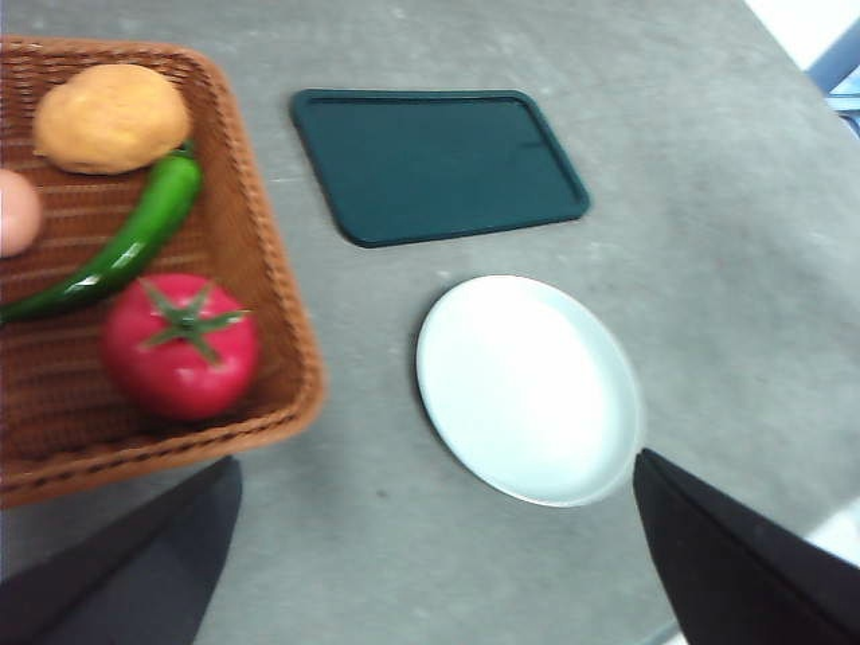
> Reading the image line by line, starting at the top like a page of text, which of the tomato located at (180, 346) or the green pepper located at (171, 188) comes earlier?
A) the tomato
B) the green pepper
B) the green pepper
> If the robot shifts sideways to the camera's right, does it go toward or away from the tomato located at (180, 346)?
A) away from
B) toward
A) away from
